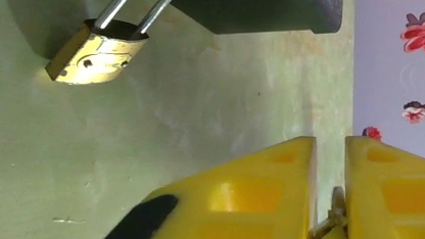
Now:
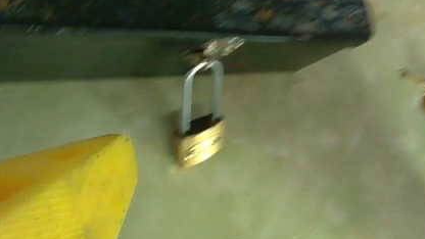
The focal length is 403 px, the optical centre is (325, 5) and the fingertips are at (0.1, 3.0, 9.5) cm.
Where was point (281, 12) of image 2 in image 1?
out of view
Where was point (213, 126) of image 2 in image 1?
[129, 41]
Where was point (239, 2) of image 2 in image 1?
out of view
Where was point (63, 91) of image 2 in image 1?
out of view
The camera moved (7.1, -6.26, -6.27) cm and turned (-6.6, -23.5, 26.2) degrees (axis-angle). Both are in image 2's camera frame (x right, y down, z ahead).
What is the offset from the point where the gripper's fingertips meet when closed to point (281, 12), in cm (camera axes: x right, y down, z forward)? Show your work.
In image 1: out of view, so can't triangulate
Depth ≈ 24.1 cm
Right of the camera = (x - centre x) * depth / focal length = (281 - 325) * 24.1 / 403 = -2.6 cm
Down from the camera = (y - centre y) * depth / focal length = (12 - 5) * 24.1 / 403 = 0.4 cm
From the fingertips = (right, down, depth) - fingertips = (-2.6, 0.4, 24.1) - (0.1, 3.0, 9.5) = (-2.7, -2.6, 14.6) cm
If I closed now, would that point be between the fingertips? no
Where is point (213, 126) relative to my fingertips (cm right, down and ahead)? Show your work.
In image 1: (129, 41)
Lens distortion: small
Without the rotation = (129, 41) rotated by (6.6, 23.5, -26.2) degrees = (325, 33)
Parallax in x = 325 - 213 = 112 px
Pixels from centre = 325 - 325 = 0 px
Depth = (focal length * move right - pixels from centre * move ahead) / parallax = (403 * 7.1 - 0 * (-6.27)) / 112 = (2861.3 - 0) / 112 = 2861.3 / 112 = 25.5 cm
Right of the camera = (x - centre x) * depth / focal length = (213 - 325) * 25.5 / 403 = -7.1 cm
Down from the camera = (y - centre y) * depth / focal length = (126 - 5) * 25.5 / 403 = 7.7 cm
From the fingertips = (right, down, depth) - fingertips = (-7.1, 7.7, 25.5) - (0.1, 3.0, 9.5) = (-7.2, 4.7, 16.0) cm
If I closed now, would that point be between the fingertips? no
